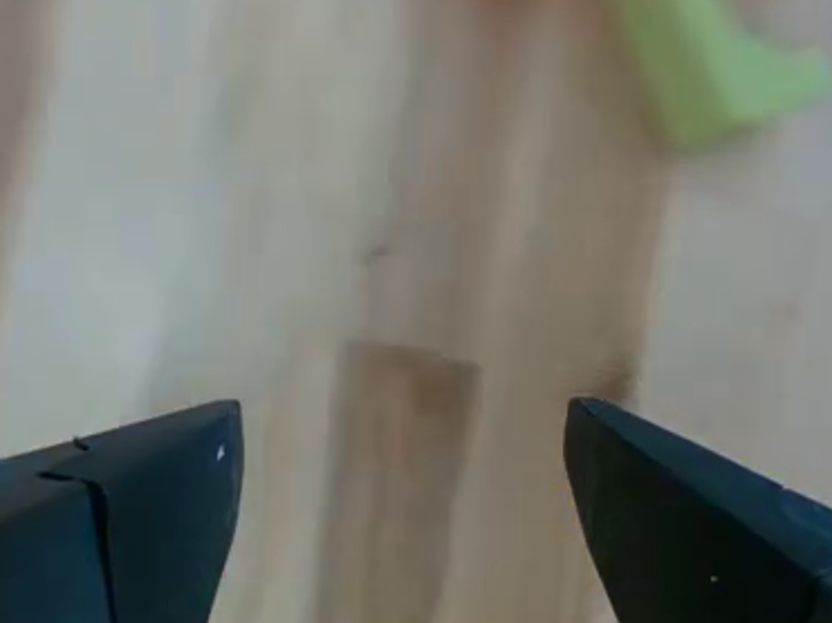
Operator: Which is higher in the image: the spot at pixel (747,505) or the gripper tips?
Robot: the gripper tips
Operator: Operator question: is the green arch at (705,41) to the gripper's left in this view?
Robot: no
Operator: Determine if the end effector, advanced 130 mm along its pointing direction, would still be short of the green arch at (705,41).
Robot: no
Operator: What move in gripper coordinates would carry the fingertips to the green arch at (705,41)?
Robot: right 81 mm, up 57 mm, forward 98 mm
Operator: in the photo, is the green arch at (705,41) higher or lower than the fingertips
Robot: higher
